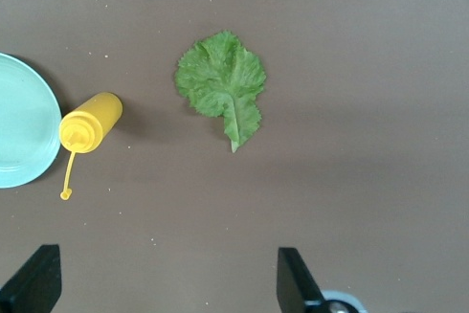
To nest the yellow squeeze bottle at (84, 126) onto the green lettuce leaf, which horizontal direction must the yellow squeeze bottle at (84, 126) move as the camera sees it: right or left?
(1) right
(2) left
1
To wedge a folded napkin into the gap between the green lettuce leaf and the yellow squeeze bottle at (84, 126), which side of the green lettuce leaf should it go against, from the camera's view: left or right?
(1) right
(2) left
2
